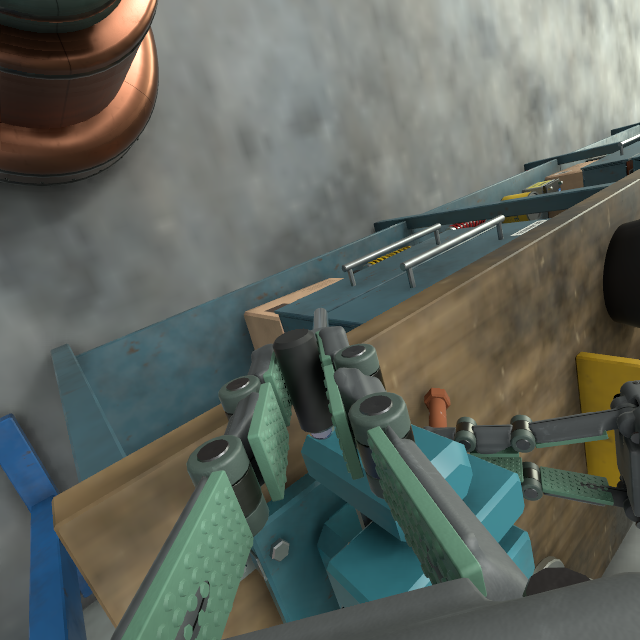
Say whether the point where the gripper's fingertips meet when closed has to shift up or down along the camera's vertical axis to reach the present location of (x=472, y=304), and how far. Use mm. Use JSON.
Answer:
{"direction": "up", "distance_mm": 42}

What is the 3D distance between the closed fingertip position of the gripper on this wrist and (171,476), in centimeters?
16.2

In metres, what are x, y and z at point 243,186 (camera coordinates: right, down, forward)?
(-0.225, -0.393, 1.189)

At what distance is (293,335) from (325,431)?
4.5cm

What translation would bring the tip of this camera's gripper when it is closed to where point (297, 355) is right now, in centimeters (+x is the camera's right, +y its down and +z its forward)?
(-0.3, -1.1, -0.9)

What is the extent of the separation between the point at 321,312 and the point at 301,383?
16.0 cm

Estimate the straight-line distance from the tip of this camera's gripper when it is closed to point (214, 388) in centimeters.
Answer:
90.5

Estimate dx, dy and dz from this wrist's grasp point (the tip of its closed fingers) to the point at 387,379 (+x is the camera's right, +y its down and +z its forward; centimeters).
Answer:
(7.0, 3.2, 21.5)

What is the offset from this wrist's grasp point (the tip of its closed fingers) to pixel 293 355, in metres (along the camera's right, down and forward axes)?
(-0.004, -0.011, -0.009)

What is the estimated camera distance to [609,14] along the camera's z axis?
2431 millimetres

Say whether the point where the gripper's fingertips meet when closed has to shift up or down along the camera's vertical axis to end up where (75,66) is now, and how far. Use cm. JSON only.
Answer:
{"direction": "up", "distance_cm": 37.0}

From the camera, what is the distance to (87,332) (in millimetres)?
989

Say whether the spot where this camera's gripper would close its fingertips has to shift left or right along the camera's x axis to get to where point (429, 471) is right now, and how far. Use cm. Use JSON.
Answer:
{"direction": "right", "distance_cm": 3.1}

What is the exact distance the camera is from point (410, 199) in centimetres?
159.3

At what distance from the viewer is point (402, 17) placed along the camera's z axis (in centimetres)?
148.7

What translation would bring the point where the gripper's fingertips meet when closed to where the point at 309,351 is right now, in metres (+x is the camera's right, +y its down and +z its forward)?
(0.002, -0.012, -0.007)

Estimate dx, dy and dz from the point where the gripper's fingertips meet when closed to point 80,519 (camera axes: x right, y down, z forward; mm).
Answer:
(-138, 95, 74)

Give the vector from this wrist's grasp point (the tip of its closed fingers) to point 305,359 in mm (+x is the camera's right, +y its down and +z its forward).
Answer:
(0, -9, -8)

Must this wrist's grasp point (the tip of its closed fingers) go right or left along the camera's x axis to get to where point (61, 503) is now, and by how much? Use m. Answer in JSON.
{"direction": "left", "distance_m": 0.158}
